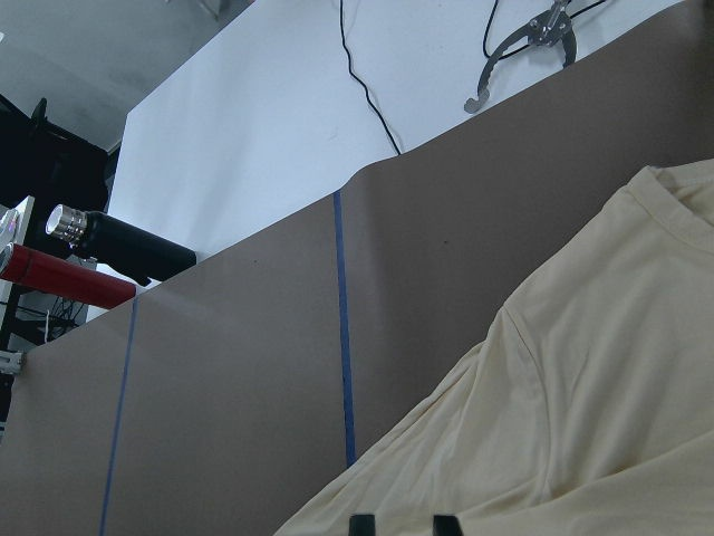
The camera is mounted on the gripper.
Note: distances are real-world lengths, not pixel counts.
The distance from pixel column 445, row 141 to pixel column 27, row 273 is 29 inches.
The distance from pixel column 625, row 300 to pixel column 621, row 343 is 1 inch.
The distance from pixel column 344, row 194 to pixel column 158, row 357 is 13 inches.
